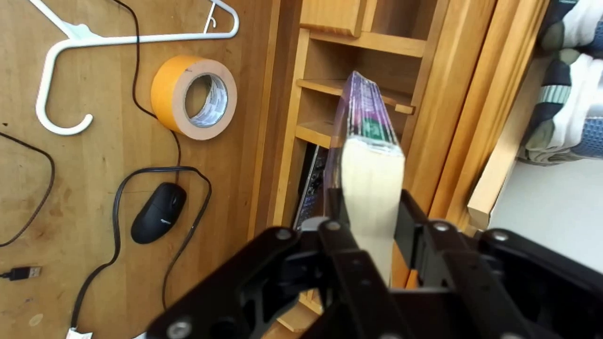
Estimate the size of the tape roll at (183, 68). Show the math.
Real size ≈ 12.3 cm
Opposite edges: (151, 86), (235, 107)
Size in pixels = √((235 - 151)² + (107 - 86)²) = 87 px
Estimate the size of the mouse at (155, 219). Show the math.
Real size ≈ 10.7 cm
Opposite edges: (138, 243), (179, 186)
Size in pixels = √((179 - 138)² + (243 - 186)²) = 70 px
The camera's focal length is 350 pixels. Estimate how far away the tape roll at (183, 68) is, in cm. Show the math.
Distance = focal length × real size / size in pixels = 350 × 12.3 / 87 = 49.5 cm
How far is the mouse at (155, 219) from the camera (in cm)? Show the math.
Distance = focal length × real size / size in pixels = 350 × 10.7 / 70 = 53.5 cm
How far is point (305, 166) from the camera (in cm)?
55.1
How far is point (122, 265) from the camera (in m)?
0.541
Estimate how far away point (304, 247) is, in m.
0.121
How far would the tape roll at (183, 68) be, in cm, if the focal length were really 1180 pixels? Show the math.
Distance = focal length × real size / size in pixels = 1180 × 12.3 / 87 = 166.8 cm
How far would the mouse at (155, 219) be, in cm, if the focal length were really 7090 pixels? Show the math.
Distance = focal length × real size / size in pixels = 7090 × 10.7 / 70 = 1083.8 cm
